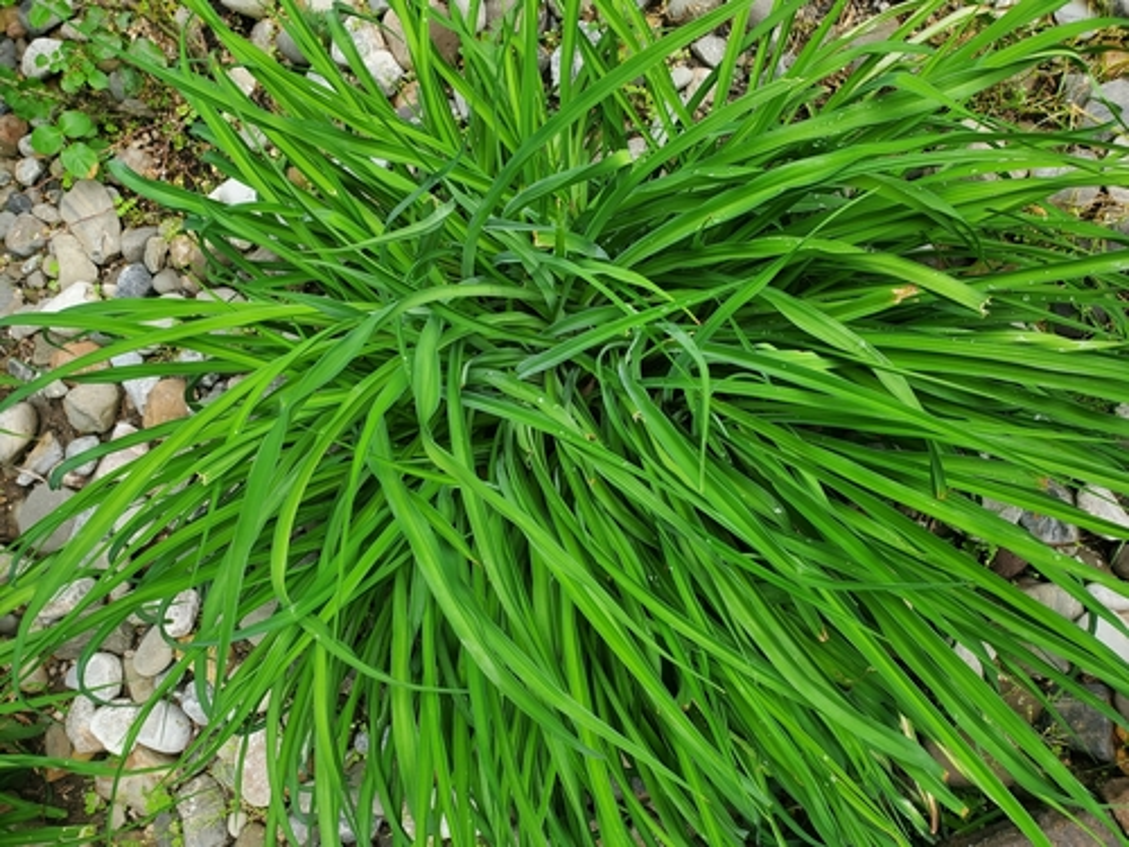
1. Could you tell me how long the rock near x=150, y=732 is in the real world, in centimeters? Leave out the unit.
5.7
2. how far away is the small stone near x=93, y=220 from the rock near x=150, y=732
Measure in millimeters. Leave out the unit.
318
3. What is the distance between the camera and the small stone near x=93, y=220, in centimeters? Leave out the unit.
79.3
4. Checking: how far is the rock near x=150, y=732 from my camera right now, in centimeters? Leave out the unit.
72.4
